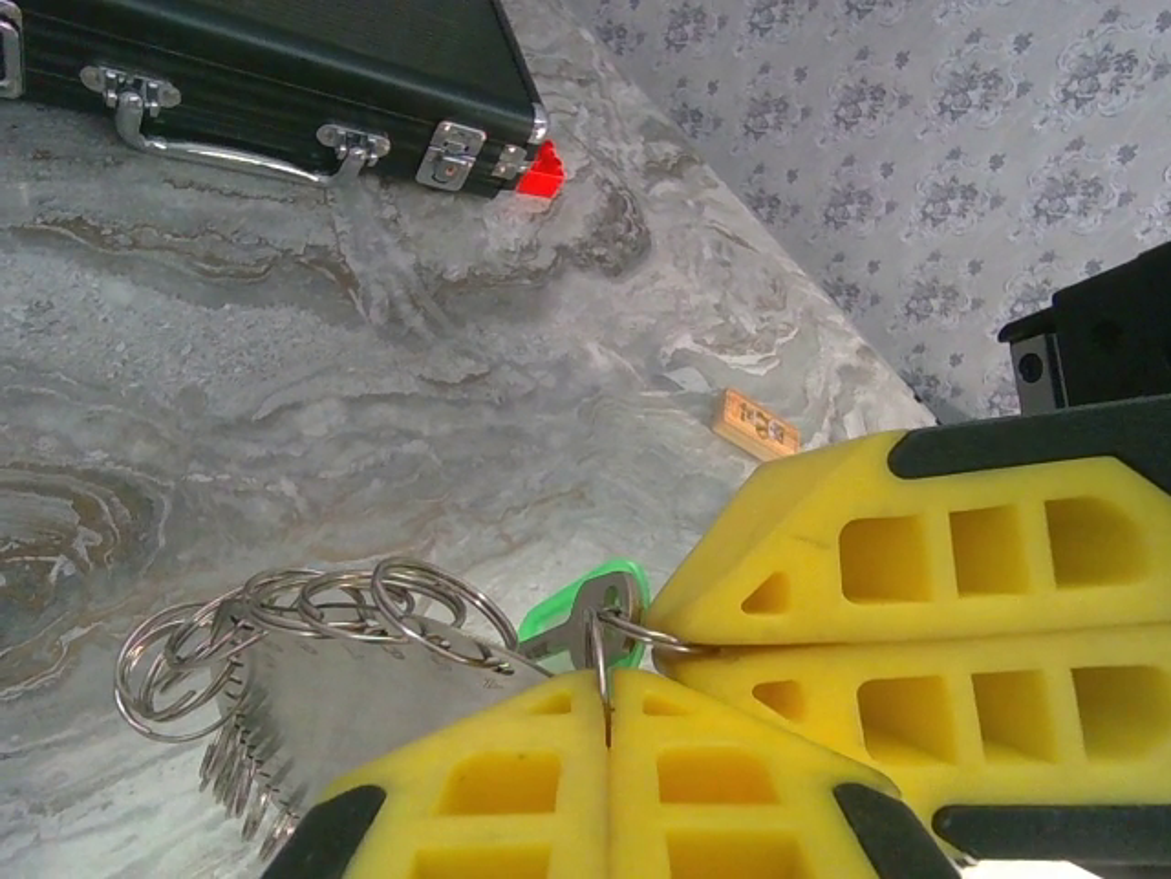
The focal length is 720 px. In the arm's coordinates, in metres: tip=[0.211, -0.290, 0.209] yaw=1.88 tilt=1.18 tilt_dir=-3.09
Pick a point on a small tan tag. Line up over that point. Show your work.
Small tan tag: pixel (754, 422)
Where the gripper would land: (289, 871)
Offset right in the image ≈ 0.216 m
Offset up in the image ≈ 0.258 m
Image right, in the arm's axes = (cos(yaw), sin(yaw)) = (cos(1.88), sin(1.88)) = (-0.304, 0.953)
Image up, in the arm's axes = (-sin(yaw), cos(yaw)) = (-0.953, -0.304)
Move = offset right · image right + offset up · image up = 0.216 · (-0.304, 0.953) + 0.258 · (-0.953, -0.304) = (-0.312, 0.127) m
New position = tip + move = (0.211, -0.290) + (-0.312, 0.127) = (-0.101, -0.163) m
Length of the move = √((-0.312)² + 0.127²) = 0.337 m
Lined up before the move (within 0.02 m)? 0.337 ≥ 0.02, so no
